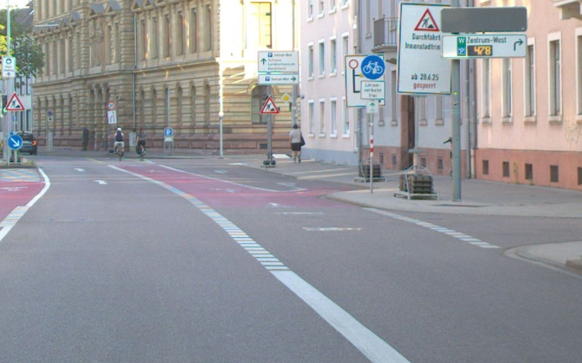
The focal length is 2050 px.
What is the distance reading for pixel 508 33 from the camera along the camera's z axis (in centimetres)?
4278

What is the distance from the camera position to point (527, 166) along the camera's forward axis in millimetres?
54752

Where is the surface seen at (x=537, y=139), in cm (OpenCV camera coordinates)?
(647, -109, 5383)

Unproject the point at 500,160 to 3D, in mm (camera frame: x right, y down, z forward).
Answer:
(5988, -588, 58626)

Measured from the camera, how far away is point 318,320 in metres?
16.4

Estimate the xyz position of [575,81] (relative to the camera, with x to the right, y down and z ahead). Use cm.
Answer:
(696, -244, 5007)

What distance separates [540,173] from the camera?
5329cm

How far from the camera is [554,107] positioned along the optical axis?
51.8m

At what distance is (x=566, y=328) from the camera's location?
1617 centimetres

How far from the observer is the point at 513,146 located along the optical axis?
5706 centimetres

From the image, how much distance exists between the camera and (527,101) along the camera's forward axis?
55.7m

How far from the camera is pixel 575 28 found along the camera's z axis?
4932 cm
